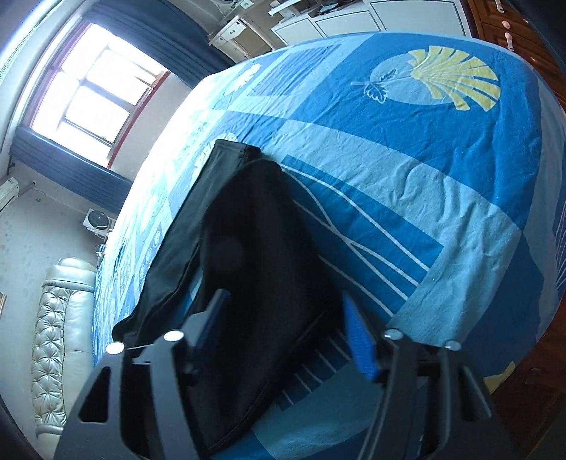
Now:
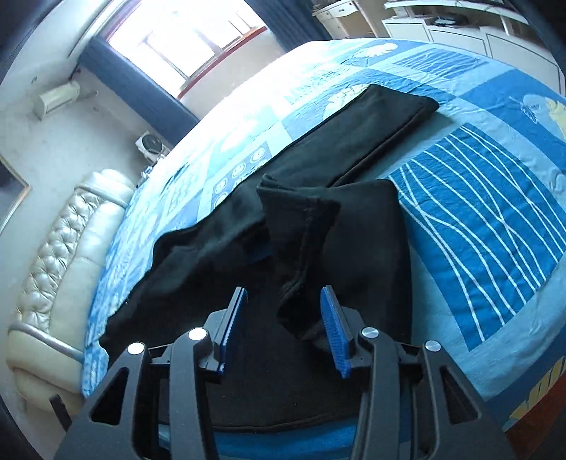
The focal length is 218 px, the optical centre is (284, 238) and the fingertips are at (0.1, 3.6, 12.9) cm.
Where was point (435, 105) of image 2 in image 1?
[255, 151]
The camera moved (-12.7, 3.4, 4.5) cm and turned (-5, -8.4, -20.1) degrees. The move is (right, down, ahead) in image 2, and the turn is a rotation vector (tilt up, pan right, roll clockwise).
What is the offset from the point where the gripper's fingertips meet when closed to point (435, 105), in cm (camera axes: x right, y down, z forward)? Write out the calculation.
In image 1: (255, 151)
Lens distortion: too large to triangulate
Estimated depth: about 16.0 cm
Right of the camera: about 16.4 cm
Down from the camera: about -14.4 cm
Offset = (right, down, depth) - fingertips = (16.4, -14.4, 16.0) - (0.1, 3.6, 12.9) = (16.3, -18.0, 3.1) cm
Between the fingers? no
